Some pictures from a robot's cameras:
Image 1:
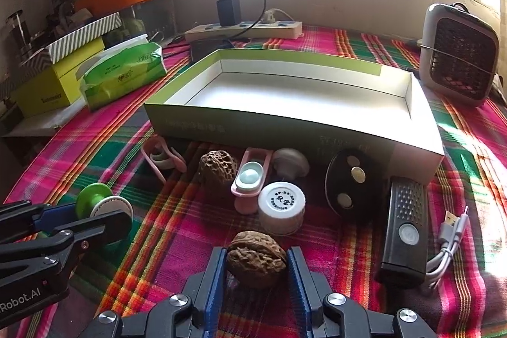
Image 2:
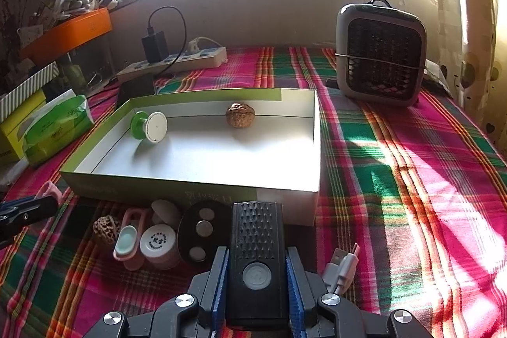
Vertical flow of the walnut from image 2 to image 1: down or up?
down
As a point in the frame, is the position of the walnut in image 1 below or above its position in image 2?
below
